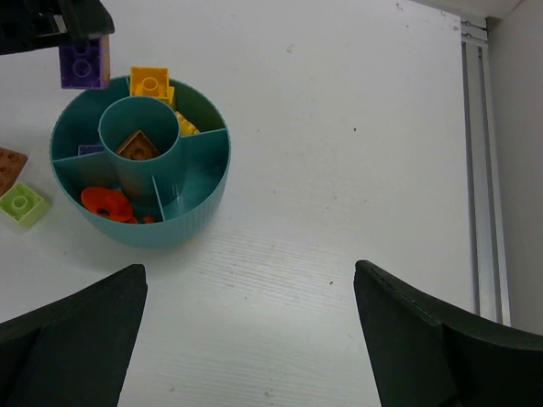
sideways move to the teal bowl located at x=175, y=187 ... left: 3 inches
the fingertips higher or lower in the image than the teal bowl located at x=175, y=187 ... lower
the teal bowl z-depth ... 13 inches
